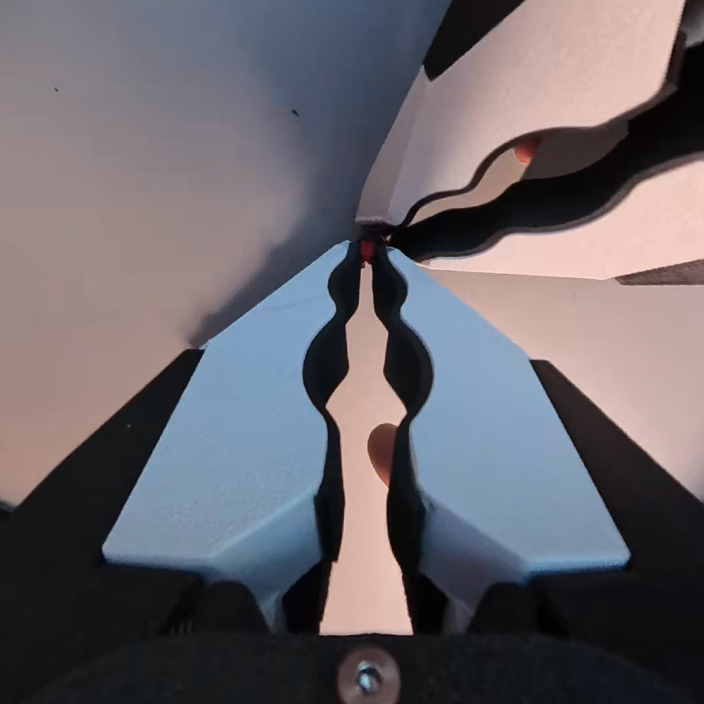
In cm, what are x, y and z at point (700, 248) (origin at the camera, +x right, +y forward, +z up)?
(6.8, 10.1, 2.1)

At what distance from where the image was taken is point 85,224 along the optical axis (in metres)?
0.168

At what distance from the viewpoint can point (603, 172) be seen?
105 millimetres

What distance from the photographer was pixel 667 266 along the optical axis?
108mm

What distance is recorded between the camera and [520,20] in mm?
79

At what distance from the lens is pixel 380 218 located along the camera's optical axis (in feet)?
0.455

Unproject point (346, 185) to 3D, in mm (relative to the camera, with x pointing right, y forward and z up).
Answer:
(-2, 159, 52)

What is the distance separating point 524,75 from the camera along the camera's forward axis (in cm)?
8.6

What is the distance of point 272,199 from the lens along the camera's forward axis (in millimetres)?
162

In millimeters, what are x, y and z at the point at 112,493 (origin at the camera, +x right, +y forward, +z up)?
(-31, 74, -17)

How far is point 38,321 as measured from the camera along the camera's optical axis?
185 millimetres

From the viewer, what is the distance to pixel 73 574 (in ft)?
0.217
